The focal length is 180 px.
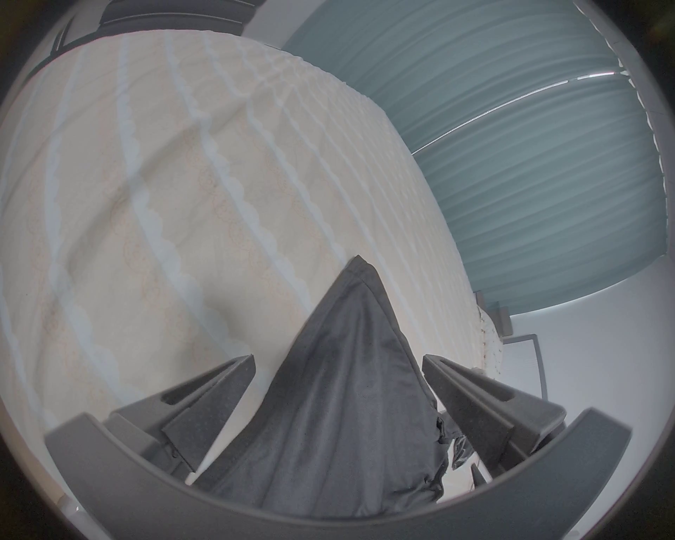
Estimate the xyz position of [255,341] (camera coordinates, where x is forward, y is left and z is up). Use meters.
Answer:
(0.126, 0.062, -0.055)

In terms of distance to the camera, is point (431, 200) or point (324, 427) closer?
point (324, 427)

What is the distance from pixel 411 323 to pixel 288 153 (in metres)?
0.330

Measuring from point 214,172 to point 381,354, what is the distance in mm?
261

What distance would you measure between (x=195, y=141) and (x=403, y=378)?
0.369 m

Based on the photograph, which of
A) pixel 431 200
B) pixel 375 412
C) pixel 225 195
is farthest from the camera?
pixel 431 200

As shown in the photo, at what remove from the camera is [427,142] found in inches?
41.31

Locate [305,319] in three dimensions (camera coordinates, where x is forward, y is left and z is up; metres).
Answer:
(0.163, 0.029, -0.045)

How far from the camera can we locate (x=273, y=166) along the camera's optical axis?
0.592 ft

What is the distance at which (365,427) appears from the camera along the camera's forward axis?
157mm

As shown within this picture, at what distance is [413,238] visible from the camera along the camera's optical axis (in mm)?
430

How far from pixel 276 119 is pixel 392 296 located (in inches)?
12.42

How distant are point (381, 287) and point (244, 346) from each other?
183mm

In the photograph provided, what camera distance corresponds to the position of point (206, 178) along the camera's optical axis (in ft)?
0.410

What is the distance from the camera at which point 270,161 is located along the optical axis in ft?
0.584

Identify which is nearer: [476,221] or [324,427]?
[324,427]

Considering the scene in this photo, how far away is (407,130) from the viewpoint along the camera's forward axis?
106.8cm

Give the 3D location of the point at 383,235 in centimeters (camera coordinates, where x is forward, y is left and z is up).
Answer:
(31.4, -8.2, 6.1)

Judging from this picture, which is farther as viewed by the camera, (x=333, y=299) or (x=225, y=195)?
(x=333, y=299)

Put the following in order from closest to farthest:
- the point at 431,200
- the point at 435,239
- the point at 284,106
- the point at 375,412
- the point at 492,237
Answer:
the point at 375,412, the point at 284,106, the point at 435,239, the point at 431,200, the point at 492,237

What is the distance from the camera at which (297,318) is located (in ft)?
0.517

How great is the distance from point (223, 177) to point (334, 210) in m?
0.139

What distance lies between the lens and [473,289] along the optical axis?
1.442 metres
